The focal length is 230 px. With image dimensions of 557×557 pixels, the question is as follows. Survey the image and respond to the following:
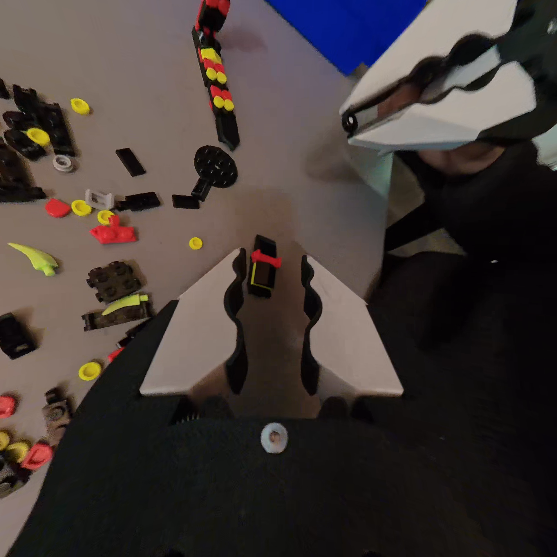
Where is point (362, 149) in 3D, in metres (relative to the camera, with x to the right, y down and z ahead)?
(0.110, -0.169, 0.306)

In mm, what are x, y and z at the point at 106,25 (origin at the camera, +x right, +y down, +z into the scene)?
(-111, -164, 151)

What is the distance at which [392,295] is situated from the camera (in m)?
0.235

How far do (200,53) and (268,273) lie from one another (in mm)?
181

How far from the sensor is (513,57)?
0.412 feet

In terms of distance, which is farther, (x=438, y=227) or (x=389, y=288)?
(x=438, y=227)

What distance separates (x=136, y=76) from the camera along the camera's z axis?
0.155m

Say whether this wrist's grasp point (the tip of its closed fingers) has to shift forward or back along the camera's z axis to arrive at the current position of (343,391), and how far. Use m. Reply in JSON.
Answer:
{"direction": "back", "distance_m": 0.087}

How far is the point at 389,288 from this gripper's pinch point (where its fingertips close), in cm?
14.8

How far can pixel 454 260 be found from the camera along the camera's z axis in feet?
0.901

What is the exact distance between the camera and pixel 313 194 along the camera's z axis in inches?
9.07

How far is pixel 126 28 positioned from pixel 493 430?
0.352 m

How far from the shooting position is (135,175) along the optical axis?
140 millimetres

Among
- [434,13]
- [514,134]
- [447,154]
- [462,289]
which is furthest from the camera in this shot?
[462,289]

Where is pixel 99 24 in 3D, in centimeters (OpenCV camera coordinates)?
(-11.4, -16.2, 14.9)

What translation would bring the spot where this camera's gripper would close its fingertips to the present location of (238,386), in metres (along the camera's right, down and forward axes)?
(-0.013, 0.051, -0.075)

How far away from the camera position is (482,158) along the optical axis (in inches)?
7.74

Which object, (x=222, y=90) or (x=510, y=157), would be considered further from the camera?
(x=510, y=157)

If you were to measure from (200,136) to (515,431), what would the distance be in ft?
0.921

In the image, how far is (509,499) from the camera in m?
0.123

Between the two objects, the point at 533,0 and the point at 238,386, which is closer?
the point at 238,386

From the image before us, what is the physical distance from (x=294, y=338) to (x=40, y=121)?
19.2 centimetres

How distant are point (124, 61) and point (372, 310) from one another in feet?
0.707

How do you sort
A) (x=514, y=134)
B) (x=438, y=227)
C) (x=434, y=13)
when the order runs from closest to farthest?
(x=434, y=13), (x=514, y=134), (x=438, y=227)

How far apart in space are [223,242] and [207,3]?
0.552ft

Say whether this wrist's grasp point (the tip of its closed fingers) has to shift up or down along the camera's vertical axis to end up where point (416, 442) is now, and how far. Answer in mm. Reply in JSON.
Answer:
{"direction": "down", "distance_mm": 51}

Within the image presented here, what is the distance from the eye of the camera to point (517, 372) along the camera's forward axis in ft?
0.511
